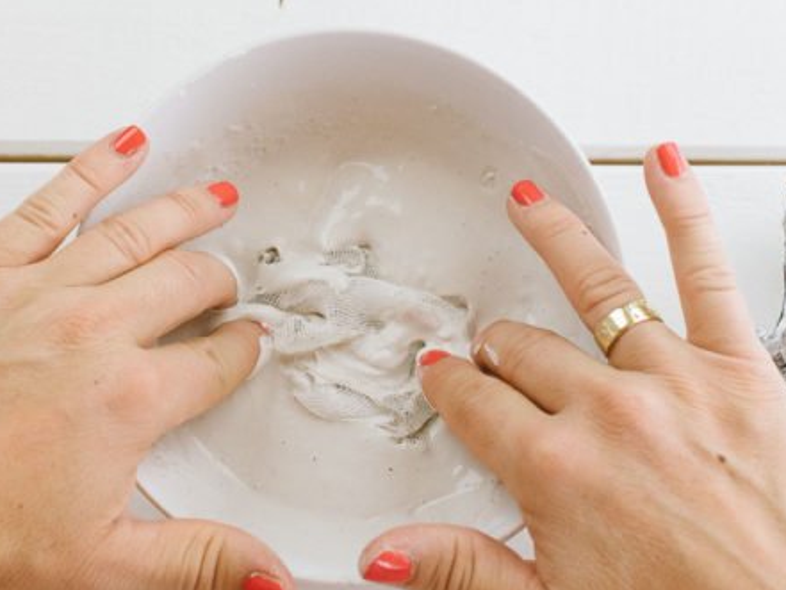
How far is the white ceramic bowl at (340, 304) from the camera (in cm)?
60.1
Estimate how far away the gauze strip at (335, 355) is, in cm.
61.0
